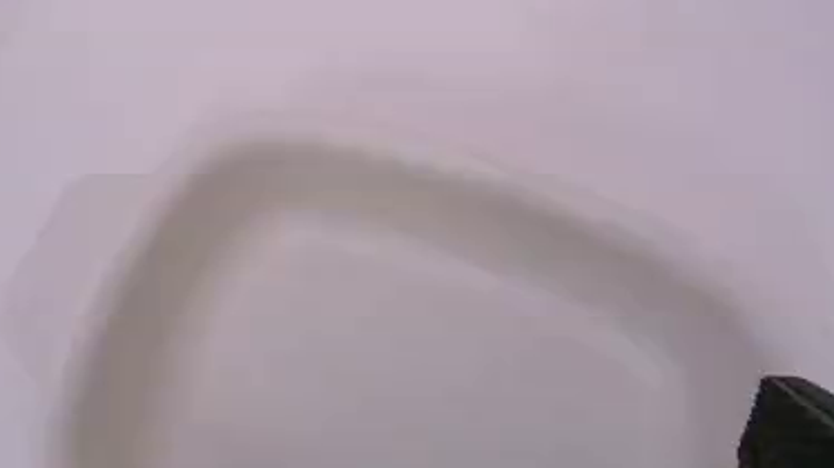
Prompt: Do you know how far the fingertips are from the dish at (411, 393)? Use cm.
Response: The dish at (411, 393) is 18.2 centimetres away.

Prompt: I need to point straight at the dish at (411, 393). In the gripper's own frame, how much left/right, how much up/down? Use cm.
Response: It's 2.5 centimetres right and 12.1 centimetres down.

